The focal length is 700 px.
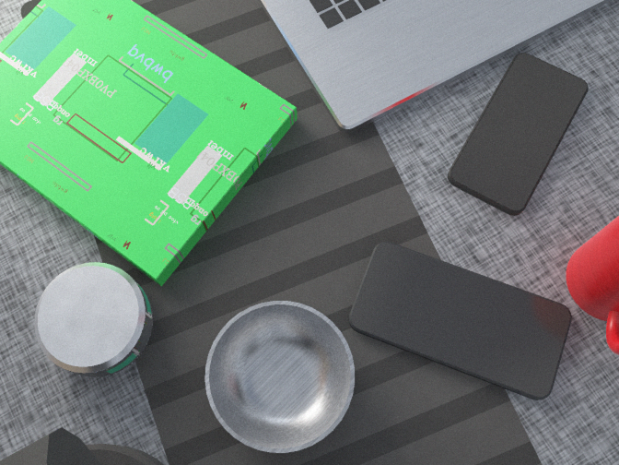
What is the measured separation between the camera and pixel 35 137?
1.914ft

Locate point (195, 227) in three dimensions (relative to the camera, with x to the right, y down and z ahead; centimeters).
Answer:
(-9.1, -0.4, 55.8)

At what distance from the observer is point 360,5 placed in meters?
0.632

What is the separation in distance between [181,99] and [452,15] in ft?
0.822

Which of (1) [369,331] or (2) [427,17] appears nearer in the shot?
(1) [369,331]

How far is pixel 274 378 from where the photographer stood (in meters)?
0.538

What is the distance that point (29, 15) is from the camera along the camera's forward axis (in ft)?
2.038

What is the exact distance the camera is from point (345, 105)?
601mm

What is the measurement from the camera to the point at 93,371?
0.514m

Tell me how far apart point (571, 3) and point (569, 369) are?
1.051 ft

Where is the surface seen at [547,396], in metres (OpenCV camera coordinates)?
(0.177, 0.122, 0.530)

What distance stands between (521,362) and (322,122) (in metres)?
0.255

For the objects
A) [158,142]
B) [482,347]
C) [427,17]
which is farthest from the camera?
[427,17]

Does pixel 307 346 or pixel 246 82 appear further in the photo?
pixel 246 82

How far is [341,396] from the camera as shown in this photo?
1.695 ft

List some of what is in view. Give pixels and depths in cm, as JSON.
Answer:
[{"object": "box", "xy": [120, 125], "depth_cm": 58.6}, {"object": "phone", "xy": [518, 134], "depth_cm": 59.6}]

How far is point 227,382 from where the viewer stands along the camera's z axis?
0.529 m

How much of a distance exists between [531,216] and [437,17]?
0.639ft
